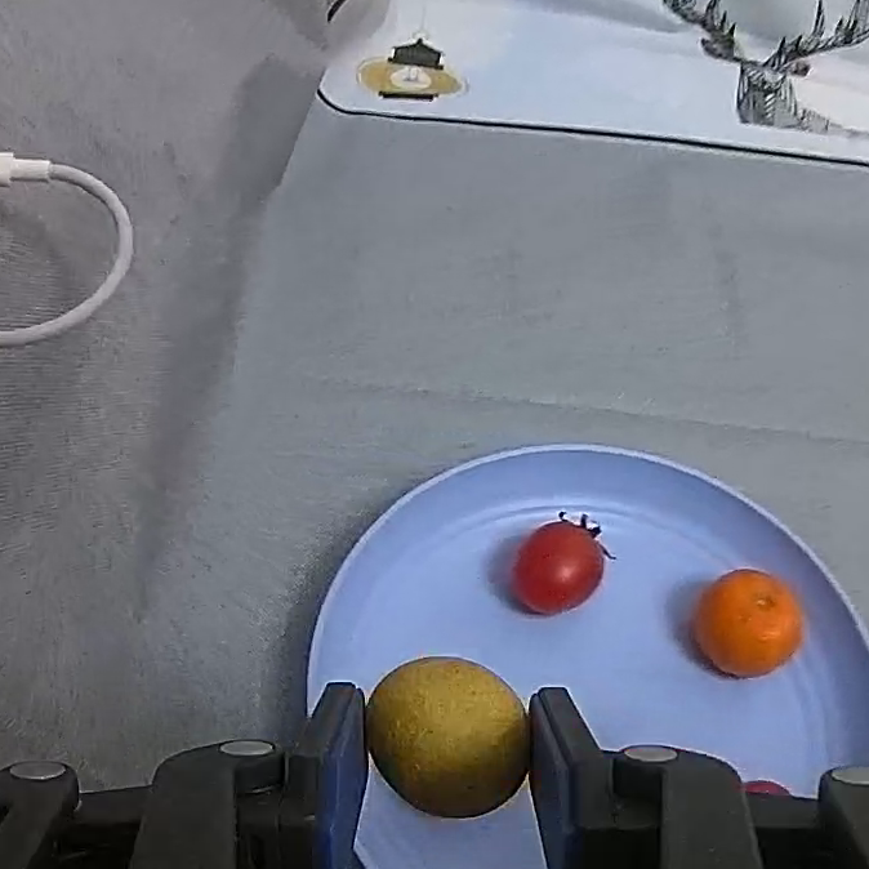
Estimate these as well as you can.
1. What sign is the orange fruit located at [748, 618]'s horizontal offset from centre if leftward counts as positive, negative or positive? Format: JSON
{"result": "negative"}
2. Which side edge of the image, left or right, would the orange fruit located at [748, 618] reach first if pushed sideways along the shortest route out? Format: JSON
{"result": "right"}
